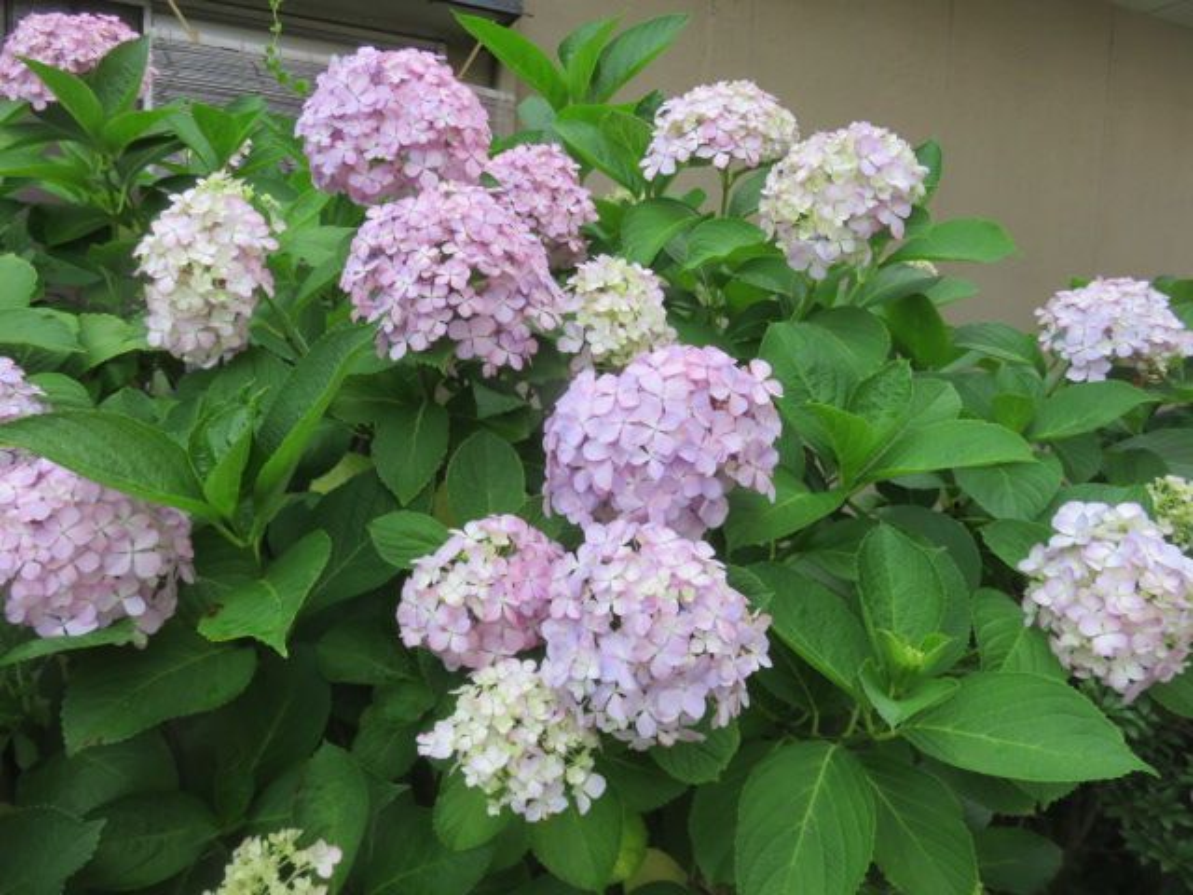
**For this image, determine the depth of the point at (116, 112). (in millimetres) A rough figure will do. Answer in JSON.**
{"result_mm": 1516}

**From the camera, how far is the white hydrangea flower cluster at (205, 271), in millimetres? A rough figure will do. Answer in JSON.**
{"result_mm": 1200}

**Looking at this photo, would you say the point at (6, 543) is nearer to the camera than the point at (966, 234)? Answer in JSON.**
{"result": true}

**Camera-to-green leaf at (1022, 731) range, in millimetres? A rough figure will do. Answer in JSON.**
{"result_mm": 1008}

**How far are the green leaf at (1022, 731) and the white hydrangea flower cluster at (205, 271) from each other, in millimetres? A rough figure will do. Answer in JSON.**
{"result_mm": 653}

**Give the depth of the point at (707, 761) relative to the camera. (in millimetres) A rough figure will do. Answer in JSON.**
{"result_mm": 989}

